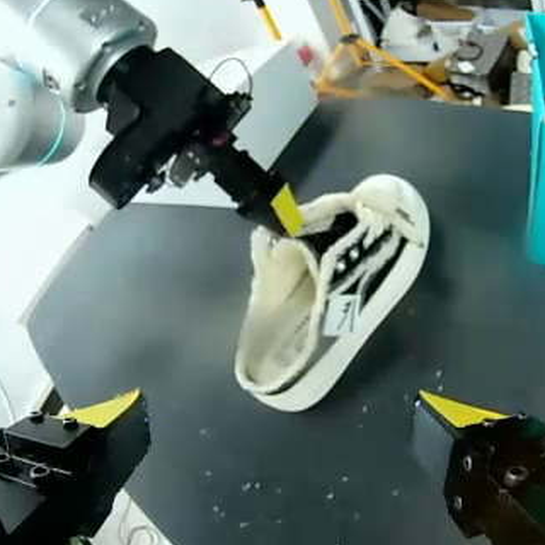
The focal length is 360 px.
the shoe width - 13.6 cm
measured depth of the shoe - 26.2 cm
